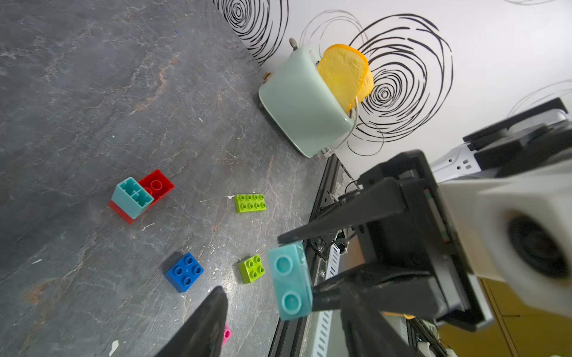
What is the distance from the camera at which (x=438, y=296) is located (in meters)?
0.107

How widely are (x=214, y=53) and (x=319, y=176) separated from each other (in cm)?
42.0

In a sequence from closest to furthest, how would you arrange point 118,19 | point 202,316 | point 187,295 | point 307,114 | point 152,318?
point 202,316, point 152,318, point 187,295, point 118,19, point 307,114

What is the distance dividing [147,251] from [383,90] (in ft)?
2.218

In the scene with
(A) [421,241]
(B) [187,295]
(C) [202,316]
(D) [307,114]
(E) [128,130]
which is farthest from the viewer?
(D) [307,114]

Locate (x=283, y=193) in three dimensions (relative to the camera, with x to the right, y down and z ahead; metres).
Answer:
(-0.001, 0.031, 0.471)

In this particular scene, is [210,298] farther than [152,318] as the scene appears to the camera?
No

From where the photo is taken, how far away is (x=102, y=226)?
22.7 cm

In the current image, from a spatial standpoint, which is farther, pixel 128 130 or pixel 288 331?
pixel 288 331

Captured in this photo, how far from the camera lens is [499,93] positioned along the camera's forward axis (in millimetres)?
515

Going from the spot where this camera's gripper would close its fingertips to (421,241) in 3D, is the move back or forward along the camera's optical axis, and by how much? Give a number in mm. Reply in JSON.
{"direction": "forward", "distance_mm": 20}

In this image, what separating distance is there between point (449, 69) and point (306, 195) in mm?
485

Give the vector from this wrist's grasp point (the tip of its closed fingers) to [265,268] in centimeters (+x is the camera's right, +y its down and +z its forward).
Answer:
(-3.4, 9.8, 26.3)

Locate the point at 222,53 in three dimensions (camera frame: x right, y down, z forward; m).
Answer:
(-0.158, -0.302, 0.508)

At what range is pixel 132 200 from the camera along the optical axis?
20.3 centimetres

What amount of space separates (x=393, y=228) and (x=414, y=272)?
3.0cm

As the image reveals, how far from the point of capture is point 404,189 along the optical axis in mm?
121

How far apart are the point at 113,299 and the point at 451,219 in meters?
0.310

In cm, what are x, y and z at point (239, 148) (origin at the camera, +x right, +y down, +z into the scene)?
(-9.6, -6.2, 42.5)

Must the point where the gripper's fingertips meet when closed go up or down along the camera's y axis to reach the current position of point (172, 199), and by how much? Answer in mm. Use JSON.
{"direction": "up", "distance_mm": 24}

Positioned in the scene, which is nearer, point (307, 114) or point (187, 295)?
point (187, 295)

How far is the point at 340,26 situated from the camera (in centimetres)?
54.9

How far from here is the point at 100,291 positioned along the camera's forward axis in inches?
8.12

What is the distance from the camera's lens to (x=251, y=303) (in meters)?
0.315

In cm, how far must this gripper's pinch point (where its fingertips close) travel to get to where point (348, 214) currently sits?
5.7

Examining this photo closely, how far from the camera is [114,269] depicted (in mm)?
220

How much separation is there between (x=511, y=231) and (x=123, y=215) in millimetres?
316
